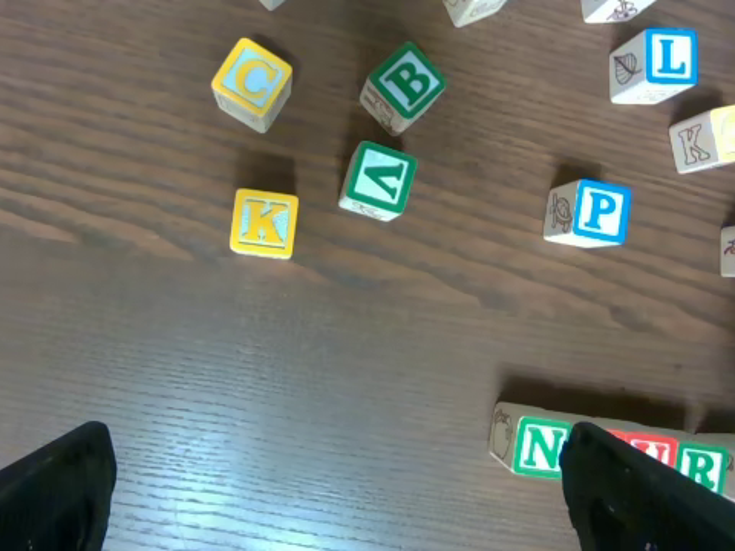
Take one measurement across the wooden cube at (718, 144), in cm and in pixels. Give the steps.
True span ≈ 3.1 cm
Opposite edges: (710, 110), (724, 165)
Span in the image = √((724 − 710)² + (165 − 110)²) = 57 px
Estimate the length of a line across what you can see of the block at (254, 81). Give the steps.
True span ≈ 3.7 cm
Opposite edges: (233, 117), (272, 54)
Span in the image = √((272 − 233)² + (117 − 54)²) = 74 px
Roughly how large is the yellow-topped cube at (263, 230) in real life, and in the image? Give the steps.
True span ≈ 2.9 cm
Opposite edges: (260, 255), (268, 194)
Span in the image = √((268 − 260)² + (255 − 194)²) = 62 px
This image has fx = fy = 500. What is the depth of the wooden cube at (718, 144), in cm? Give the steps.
Depth = focal length × true span / span in the image = 500 × 3.1 / 57 = 27.2 cm
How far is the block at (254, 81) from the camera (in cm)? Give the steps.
Depth = focal length × true span / span in the image = 500 × 3.7 / 74 = 25.0 cm
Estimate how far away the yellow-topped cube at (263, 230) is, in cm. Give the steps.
Depth = focal length × true span / span in the image = 500 × 2.9 / 62 = 23.4 cm
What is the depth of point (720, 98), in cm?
30.0
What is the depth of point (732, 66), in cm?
30.1
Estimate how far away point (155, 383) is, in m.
0.26
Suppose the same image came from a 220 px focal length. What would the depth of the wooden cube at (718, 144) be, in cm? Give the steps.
Depth = focal length × true span / span in the image = 220 × 3.1 / 57 = 12.0 cm
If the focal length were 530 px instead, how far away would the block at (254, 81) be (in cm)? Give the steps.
Depth = focal length × true span / span in the image = 530 × 3.7 / 74 = 26.5 cm
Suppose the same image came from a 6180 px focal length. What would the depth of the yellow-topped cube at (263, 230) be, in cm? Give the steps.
Depth = focal length × true span / span in the image = 6180 × 2.9 / 62 = 289.1 cm
